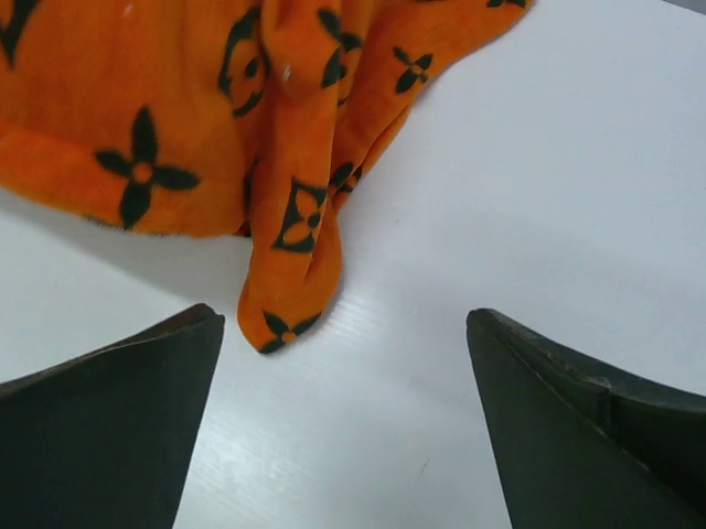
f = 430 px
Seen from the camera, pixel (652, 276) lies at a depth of 350 mm.
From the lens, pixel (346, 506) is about 314 mm away.
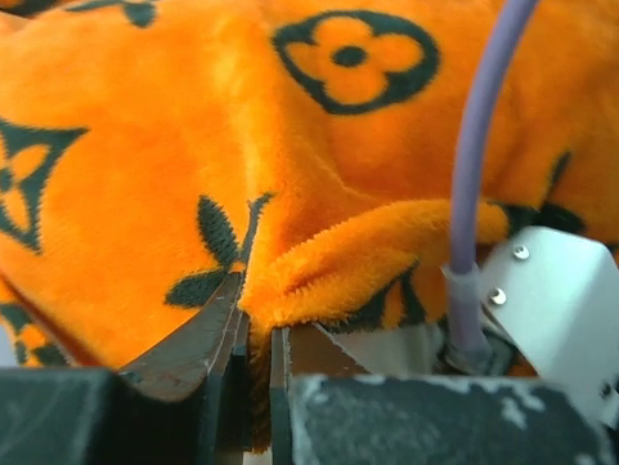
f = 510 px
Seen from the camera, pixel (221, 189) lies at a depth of 132 mm.
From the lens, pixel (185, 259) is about 129 mm away.
